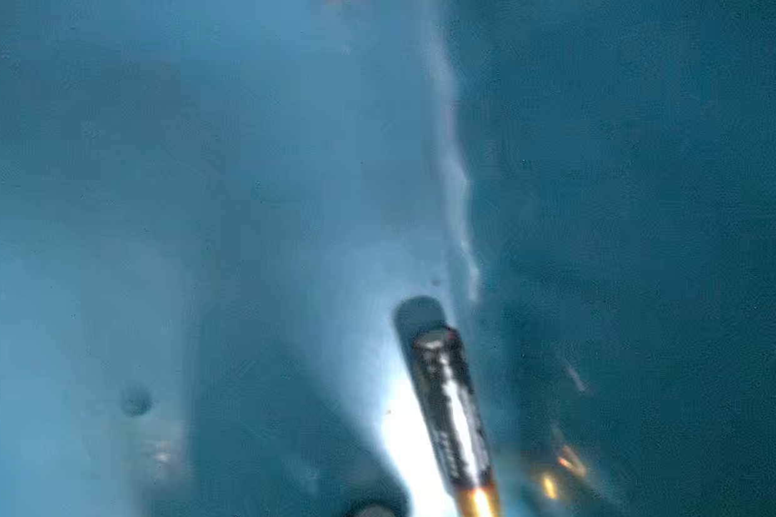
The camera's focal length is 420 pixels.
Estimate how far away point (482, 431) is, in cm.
9.1
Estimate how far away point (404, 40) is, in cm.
7.1
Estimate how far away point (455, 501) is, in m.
0.097
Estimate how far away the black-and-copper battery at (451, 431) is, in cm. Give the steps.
True span ≈ 1.1 cm
Edges: (430, 437), (482, 424)
Span in pixels = sqrt((482 - 430)^2 + (437 - 424)^2) = 54 px
Depth = focal length * true span / span in pixels = 420 * 1.1 / 54 = 8.6 cm
